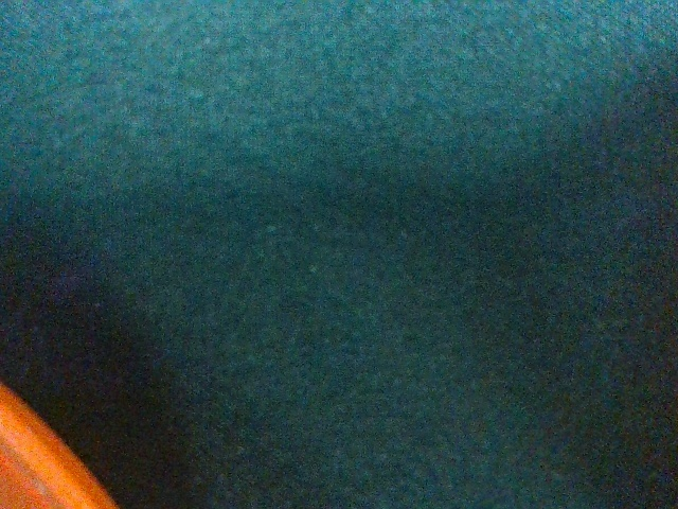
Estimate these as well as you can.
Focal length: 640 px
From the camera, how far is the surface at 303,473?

About 82 mm.

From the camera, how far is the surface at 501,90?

About 81 mm.

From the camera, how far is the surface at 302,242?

About 82 mm.

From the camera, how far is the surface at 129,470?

About 82 mm.

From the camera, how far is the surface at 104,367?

About 82 mm.

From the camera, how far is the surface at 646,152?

About 81 mm.

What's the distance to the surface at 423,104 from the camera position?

About 81 mm.

